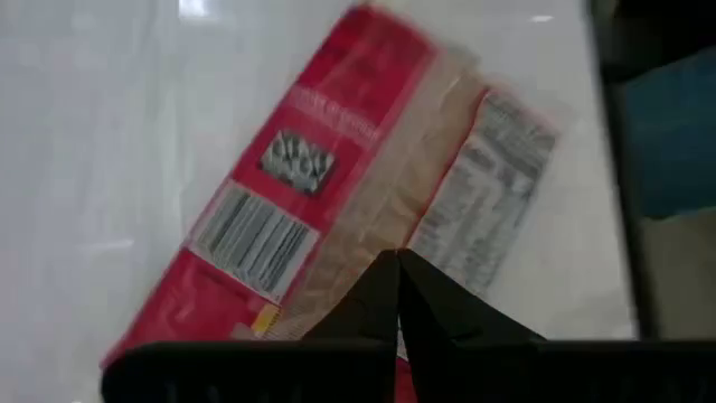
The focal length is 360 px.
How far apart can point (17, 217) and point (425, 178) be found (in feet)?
0.486

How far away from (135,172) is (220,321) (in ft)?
0.214

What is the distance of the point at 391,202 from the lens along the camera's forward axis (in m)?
0.139

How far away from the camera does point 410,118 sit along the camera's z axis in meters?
0.143

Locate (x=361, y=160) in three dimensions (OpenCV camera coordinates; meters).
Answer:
(0.000, -0.017, 0.137)

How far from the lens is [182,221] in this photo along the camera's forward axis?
137mm

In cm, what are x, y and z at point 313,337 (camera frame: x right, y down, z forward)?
(-0.8, 2.1, 5.8)

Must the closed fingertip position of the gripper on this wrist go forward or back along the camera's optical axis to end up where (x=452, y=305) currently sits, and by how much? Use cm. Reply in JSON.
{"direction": "back", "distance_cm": 4.1}

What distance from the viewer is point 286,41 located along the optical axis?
154mm

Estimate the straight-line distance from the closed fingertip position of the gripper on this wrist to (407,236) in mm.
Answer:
32

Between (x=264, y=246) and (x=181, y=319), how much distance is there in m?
0.036

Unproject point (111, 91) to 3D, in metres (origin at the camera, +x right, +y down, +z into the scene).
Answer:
(-0.095, -0.043, 0.137)

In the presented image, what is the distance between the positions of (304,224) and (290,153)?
26mm

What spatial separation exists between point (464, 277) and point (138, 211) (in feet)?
0.426

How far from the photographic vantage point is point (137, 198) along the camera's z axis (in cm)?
13.5

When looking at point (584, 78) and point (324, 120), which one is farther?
point (584, 78)

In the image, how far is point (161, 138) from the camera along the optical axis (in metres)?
0.139

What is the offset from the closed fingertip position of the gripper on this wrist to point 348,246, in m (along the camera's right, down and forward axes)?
(-0.015, -0.004, 0.024)

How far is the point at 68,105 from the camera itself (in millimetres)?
133

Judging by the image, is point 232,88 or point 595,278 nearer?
point 232,88

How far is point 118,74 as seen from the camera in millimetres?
138

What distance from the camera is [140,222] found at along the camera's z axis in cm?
13.4

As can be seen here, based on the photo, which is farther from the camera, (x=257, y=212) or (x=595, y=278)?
(x=595, y=278)

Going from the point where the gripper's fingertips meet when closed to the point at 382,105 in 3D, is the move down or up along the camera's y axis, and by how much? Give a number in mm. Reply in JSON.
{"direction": "up", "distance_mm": 58}

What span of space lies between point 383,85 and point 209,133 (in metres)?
0.071
